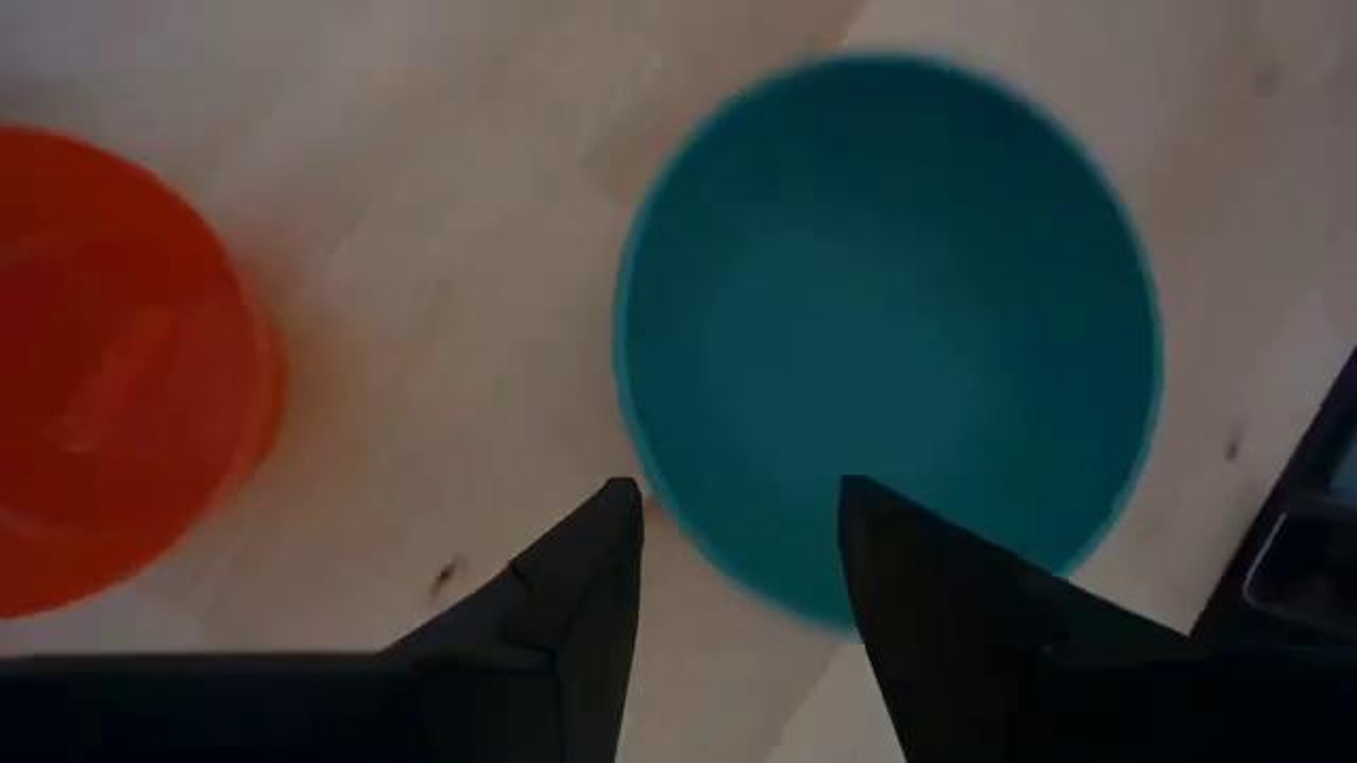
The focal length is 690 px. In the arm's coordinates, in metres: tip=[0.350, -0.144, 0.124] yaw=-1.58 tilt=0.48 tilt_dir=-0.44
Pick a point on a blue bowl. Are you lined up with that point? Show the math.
Blue bowl: at (887, 314)
Where the gripper would land: (674, 487)
Error right in the image ≈ 0.083 m
Error up in the image ≈ 0.054 m
Image right, in the arm's axes = (cos(yaw), sin(yaw)) = (cos(-1.58), sin(-1.58)) = (-0.009, -1.000)
Image up, in the arm's axes = (-sin(yaw), cos(yaw)) = (1.000, -0.009)
Move = error right * image right + error up * image up = 0.083 * (-0.009, -1.000) + 0.054 * (1.000, -0.009) = (0.053, -0.083) m
Target = tip + move = (0.350, -0.144) + (0.053, -0.083) = (0.403, -0.227) m
Distance to move = sqrt(0.053^2 + (-0.083)^2) = 0.098 m
Lined up (within 0.02 m)? 0.098 >= 0.02, so no
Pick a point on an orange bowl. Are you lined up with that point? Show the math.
Orange bowl: at (138, 348)
Where the gripper would land: (674, 487)
Error right in the image ≈ -0.152 m
Error up in the image ≈ 0.041 m
Image right, in the arm's axes = (cos(yaw), sin(yaw)) = (cos(-1.58), sin(-1.58)) = (-0.009, -1.000)
Image up, in the arm's axes = (-sin(yaw), cos(yaw)) = (1.000, -0.009)
Move = error right * image right + error up * image up = -0.152 * (-0.009, -1.000) + 0.041 * (1.000, -0.009) = (0.042, 0.152) m
Target = tip + move = (0.350, -0.144) + (0.042, 0.152) = (0.392, 0.008) m
Distance to move = sqrt(0.042^2 + 0.152^2) = 0.158 m
Lined up (within 0.02 m)? 0.158 >= 0.02, so no
